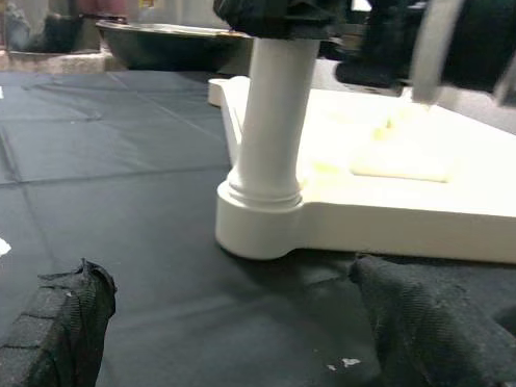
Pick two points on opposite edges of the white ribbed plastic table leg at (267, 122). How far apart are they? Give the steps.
Actual span ~ 12.7 cm
Endpoints: (253, 257), (277, 39)
Apparent span = sqrt((277 - 253)**2 + (257 - 39)**2) = 219 px
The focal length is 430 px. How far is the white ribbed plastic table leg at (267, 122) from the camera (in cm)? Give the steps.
Depth = focal length * actual span / apparent span = 430 * 12.7 / 219 = 24.9 cm
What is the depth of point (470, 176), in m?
0.408
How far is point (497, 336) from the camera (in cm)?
6.7
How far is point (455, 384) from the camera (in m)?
0.066
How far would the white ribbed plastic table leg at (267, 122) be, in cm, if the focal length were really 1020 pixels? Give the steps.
Depth = focal length * actual span / apparent span = 1020 * 12.7 / 219 = 59.2 cm
